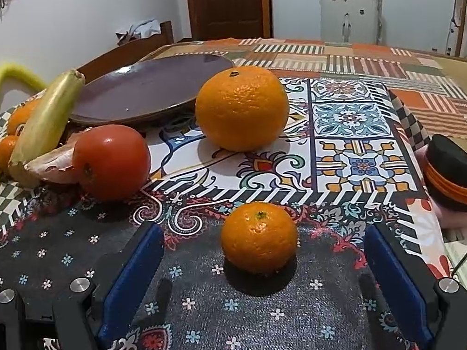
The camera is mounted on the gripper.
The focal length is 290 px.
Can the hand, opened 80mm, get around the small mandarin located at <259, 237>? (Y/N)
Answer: Y.
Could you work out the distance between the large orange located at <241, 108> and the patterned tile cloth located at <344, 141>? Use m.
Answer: 0.086m.
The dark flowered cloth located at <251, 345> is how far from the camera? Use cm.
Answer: 9.4cm.
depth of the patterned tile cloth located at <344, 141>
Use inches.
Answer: 8.4in.
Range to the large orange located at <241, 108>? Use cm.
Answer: 17.9cm.
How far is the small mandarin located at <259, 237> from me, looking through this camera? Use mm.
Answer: 112mm.
